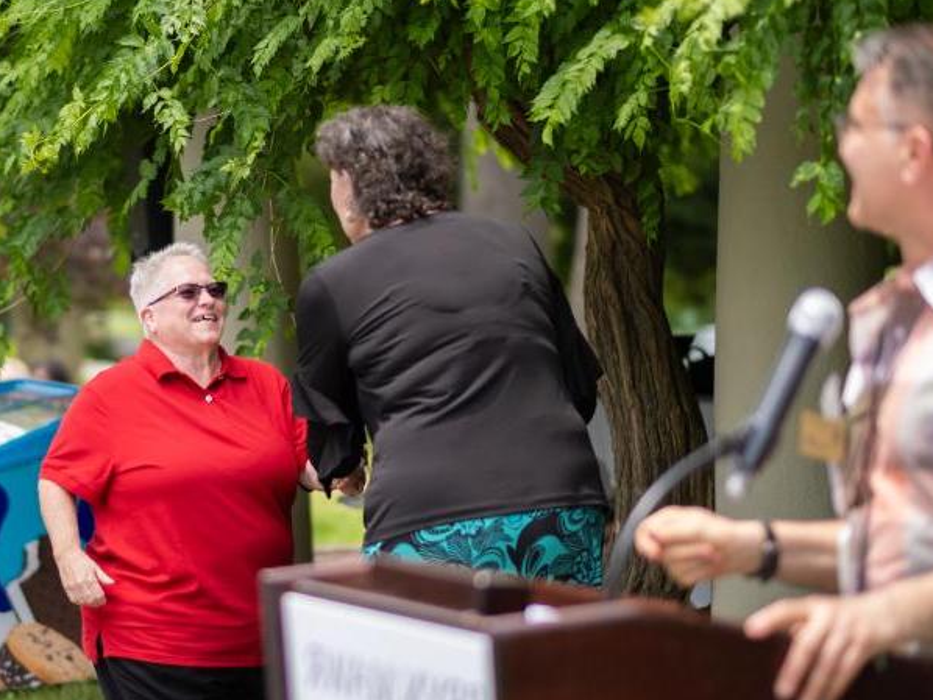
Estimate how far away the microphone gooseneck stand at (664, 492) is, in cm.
280.3
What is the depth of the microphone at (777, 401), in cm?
260.0
